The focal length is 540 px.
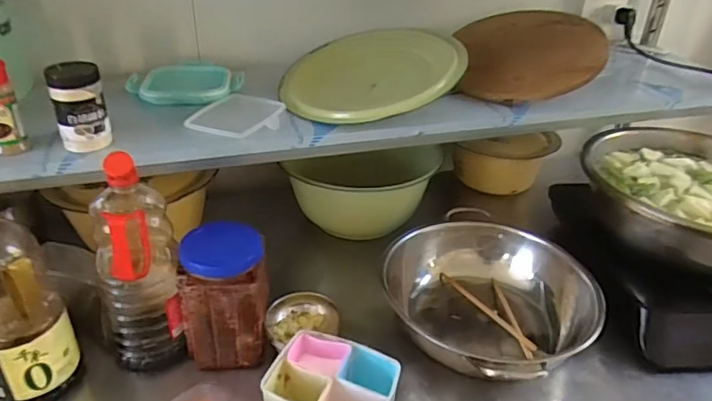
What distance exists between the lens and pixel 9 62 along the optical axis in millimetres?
840

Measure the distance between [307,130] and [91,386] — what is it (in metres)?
0.471

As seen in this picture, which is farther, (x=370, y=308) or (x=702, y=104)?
(x=702, y=104)

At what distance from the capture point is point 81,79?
0.681 metres

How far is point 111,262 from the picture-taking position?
0.675m

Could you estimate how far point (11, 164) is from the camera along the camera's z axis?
0.706 meters

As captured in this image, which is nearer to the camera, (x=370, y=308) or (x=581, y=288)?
(x=581, y=288)

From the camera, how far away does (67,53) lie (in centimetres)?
93.0

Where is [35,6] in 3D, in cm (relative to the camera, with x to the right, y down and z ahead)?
(-51.1, -30.9, 86.6)

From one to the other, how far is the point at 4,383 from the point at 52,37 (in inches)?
21.71

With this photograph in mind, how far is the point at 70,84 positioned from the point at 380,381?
1.734 feet

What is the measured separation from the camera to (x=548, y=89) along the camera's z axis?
86.7 centimetres

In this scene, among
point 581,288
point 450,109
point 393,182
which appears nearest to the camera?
point 581,288

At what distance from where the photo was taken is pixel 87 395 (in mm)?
751

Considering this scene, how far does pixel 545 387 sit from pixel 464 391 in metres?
0.120

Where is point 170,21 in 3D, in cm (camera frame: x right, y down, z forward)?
(-33.9, -32.7, 98.8)

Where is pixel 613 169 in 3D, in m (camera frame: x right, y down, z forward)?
(0.445, -0.054, 0.926)

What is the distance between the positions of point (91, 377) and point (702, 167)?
102.7 centimetres

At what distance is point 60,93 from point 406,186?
1.830ft

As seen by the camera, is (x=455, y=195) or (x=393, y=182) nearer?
(x=393, y=182)

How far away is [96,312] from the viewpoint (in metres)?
0.781

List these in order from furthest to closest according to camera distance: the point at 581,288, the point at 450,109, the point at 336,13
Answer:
the point at 336,13, the point at 450,109, the point at 581,288

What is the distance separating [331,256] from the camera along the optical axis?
41.13 inches
